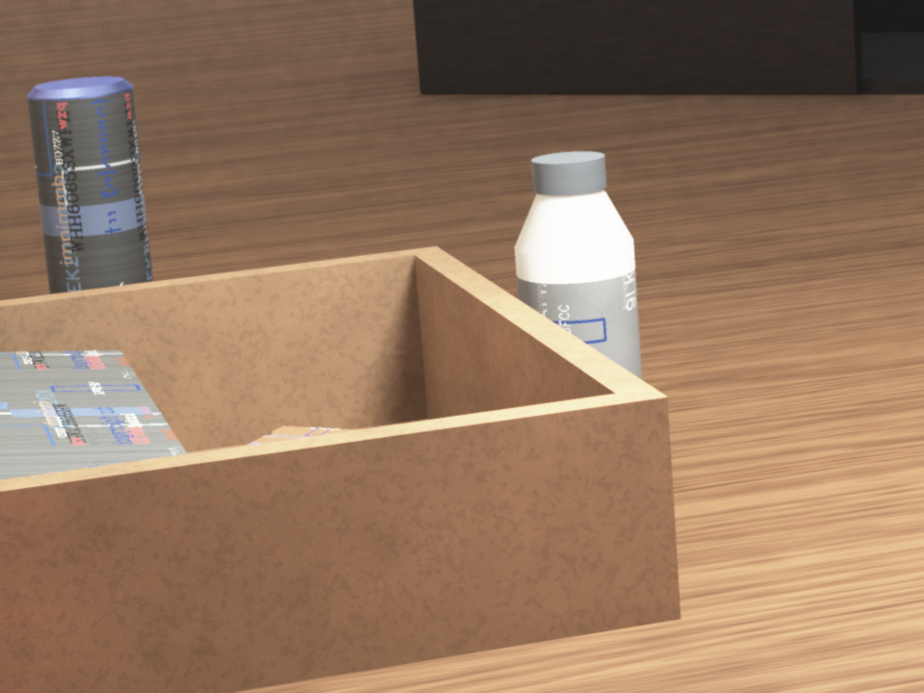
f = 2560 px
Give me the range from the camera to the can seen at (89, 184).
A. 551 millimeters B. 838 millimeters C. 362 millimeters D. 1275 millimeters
D. 1275 millimeters

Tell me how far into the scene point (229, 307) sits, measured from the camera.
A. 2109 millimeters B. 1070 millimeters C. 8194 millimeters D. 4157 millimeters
B. 1070 millimeters

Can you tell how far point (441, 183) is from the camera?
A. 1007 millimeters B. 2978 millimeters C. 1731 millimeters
C. 1731 millimeters

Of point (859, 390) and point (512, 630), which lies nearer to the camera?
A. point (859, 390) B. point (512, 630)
B. point (512, 630)

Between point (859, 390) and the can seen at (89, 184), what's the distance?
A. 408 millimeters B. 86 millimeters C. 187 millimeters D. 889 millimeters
A. 408 millimeters

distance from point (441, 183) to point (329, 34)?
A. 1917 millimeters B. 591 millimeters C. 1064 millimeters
C. 1064 millimeters

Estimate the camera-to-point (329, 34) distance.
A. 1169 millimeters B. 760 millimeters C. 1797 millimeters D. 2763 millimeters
D. 2763 millimeters

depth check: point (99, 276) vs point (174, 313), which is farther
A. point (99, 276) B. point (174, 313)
A. point (99, 276)

